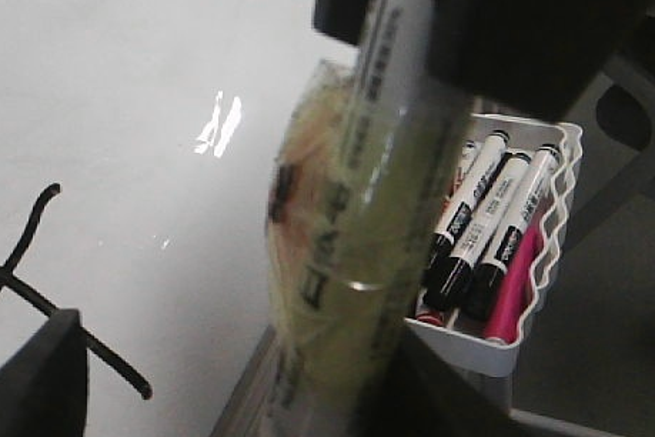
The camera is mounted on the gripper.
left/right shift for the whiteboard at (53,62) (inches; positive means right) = -1.9
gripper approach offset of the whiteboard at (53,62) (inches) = 4.1
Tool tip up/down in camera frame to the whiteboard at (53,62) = up
